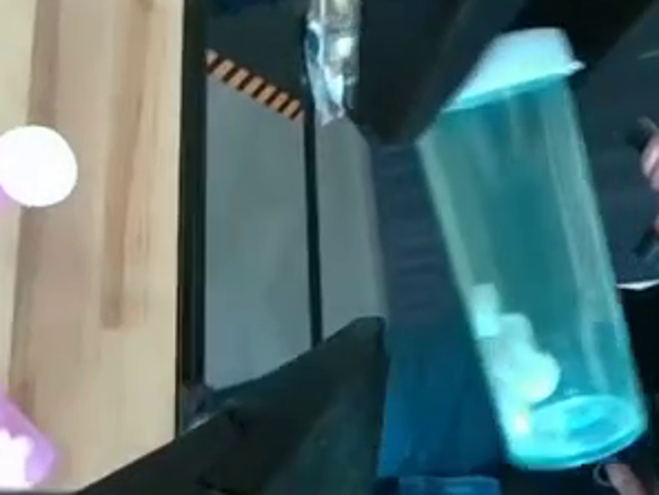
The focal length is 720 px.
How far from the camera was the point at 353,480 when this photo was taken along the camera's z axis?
8.8 cm

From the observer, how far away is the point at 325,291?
7.566ft

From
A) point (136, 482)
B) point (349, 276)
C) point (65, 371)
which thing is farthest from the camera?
point (349, 276)

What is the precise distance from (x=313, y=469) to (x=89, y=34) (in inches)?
13.58

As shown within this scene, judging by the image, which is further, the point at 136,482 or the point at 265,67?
the point at 265,67

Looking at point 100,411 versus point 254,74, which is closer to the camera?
point 100,411

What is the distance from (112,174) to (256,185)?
1.669m

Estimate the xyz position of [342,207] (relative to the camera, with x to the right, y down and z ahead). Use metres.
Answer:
(0.055, -0.137, 2.481)

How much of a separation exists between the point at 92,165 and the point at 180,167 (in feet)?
0.195

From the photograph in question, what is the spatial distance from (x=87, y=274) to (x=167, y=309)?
5.1 cm

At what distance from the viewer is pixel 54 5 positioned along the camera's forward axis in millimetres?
358

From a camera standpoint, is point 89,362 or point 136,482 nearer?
point 136,482

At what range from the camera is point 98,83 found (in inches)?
14.76

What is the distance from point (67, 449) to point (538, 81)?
27.7cm

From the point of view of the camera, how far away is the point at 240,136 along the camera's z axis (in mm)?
1991

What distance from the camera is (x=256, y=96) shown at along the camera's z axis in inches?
82.00

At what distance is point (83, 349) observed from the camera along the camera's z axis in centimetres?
34.6

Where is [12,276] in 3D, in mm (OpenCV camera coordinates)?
(-125, 11, 321)

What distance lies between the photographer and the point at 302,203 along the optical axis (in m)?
2.246

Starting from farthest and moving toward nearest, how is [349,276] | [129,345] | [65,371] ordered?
[349,276]
[129,345]
[65,371]

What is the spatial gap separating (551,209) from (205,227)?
1.046ft

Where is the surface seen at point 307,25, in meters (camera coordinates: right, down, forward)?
(-0.062, -0.710, 2.339)

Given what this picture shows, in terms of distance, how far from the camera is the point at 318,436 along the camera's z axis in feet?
0.240
